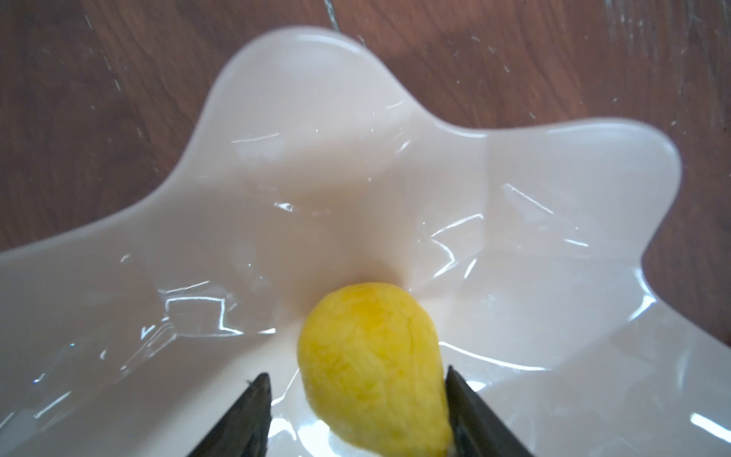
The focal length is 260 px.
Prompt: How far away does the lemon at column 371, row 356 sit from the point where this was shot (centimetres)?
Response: 7.8 centimetres.

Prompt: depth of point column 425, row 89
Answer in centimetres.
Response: 13.0 centimetres.

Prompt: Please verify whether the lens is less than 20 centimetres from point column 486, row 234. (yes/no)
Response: Yes.

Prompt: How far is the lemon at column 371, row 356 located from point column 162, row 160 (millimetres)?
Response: 118 millimetres.

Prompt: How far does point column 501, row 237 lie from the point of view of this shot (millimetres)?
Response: 113 millimetres.

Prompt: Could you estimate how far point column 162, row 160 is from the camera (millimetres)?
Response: 114 millimetres.

